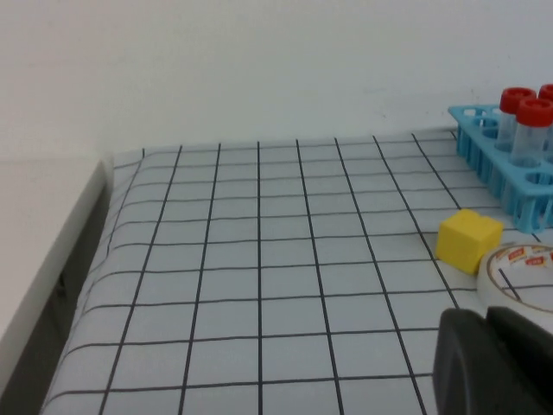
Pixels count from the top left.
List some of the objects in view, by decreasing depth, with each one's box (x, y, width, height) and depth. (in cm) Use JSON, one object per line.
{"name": "red-capped clear tube", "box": [495, 87, 42, 65], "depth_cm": 45.5}
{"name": "red-capped clear tube", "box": [510, 99, 43, 69], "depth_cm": 43.1}
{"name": "blue tube rack", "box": [448, 105, 105, 128], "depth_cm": 42.4}
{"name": "yellow cube", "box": [436, 209, 67, 65], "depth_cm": 39.7}

